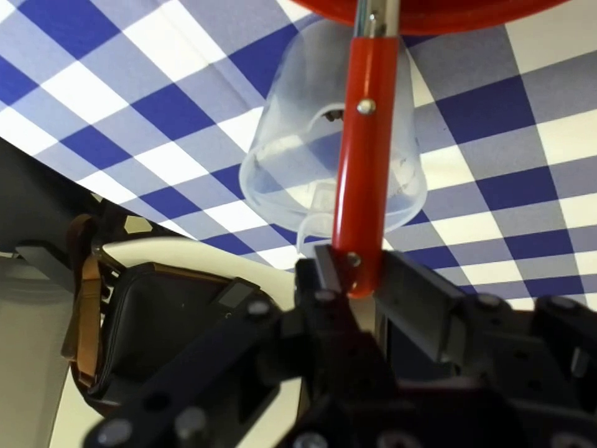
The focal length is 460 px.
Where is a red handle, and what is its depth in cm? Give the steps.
Pixel: (358, 228)
Edge pixels: (352, 297), (375, 38)
Size in pixels = sqrt((375 - 352)^2 + (297 - 38)^2) = 260 px
True size ≈ 8.7 cm
Distance from the camera = focal length * true size / size in pixels = 460 * 8.7 / 260 = 15.4 cm
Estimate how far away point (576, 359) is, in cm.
10.5
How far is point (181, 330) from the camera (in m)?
1.050
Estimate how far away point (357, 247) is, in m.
0.157
